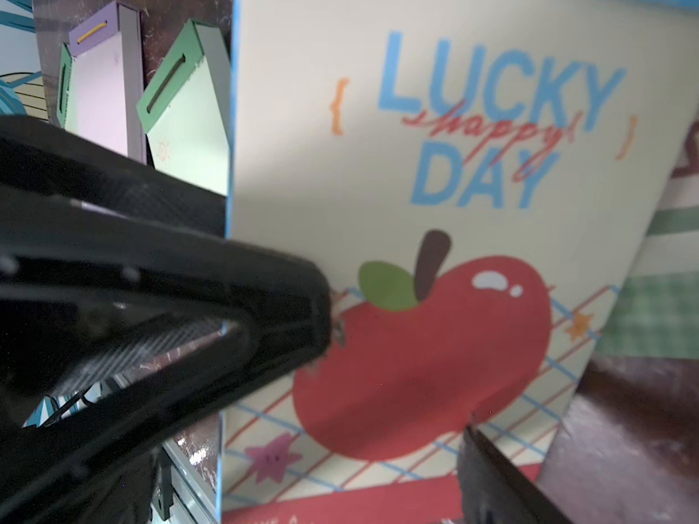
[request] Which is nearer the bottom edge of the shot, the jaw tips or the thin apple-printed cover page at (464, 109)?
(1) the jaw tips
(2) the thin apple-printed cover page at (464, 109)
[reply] 1
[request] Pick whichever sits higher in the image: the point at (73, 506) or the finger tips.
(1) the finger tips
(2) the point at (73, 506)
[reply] 1
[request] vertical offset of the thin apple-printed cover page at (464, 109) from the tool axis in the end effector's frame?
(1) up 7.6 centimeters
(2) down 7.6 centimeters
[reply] 1
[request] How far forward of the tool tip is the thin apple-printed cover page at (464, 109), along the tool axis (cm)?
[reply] 0.6 centimeters
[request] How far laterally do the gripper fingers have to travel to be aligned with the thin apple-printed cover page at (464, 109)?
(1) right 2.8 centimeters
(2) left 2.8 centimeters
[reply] 1
